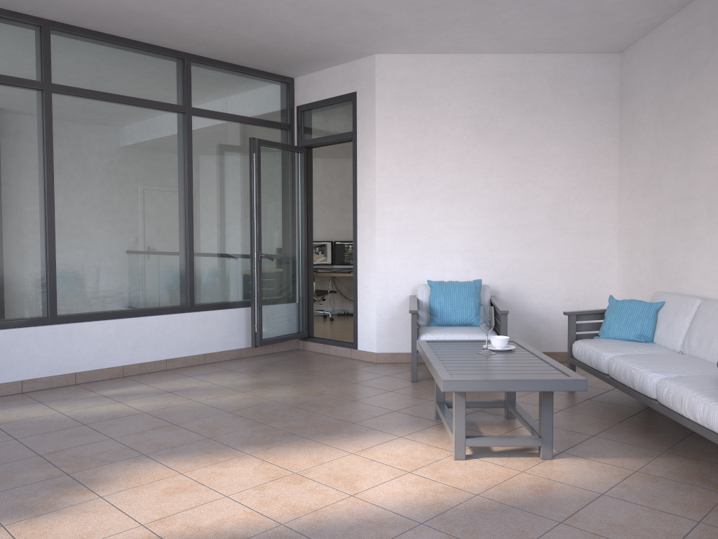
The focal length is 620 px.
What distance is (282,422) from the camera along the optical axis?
3974mm

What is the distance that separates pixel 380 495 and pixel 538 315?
3533mm

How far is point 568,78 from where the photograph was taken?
5812mm

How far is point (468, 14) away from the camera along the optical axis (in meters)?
4.80

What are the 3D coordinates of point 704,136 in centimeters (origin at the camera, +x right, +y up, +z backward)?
(246, 94, -442)

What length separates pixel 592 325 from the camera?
16.0ft

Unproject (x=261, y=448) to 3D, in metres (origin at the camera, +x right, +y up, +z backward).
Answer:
(-0.54, -1.00, -3.46)

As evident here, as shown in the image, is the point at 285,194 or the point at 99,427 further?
the point at 285,194

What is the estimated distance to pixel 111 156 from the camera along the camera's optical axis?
5.28 m

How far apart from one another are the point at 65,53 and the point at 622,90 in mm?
4864

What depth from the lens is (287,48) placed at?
561 centimetres

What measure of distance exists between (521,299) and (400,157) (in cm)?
176

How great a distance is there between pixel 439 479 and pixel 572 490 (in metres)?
0.61

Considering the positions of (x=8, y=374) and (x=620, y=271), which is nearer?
(x=8, y=374)

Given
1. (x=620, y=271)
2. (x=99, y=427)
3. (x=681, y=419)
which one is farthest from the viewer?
(x=620, y=271)

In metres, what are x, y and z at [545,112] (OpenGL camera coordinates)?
(1.74, 1.47, -5.82)

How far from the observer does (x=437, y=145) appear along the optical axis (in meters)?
5.83

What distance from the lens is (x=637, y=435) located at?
367cm

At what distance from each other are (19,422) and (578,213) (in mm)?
4875

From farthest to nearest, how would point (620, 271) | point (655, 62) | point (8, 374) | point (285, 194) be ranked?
1. point (285, 194)
2. point (620, 271)
3. point (655, 62)
4. point (8, 374)

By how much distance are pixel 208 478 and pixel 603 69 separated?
5020 mm

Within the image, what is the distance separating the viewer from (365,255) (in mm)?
5971
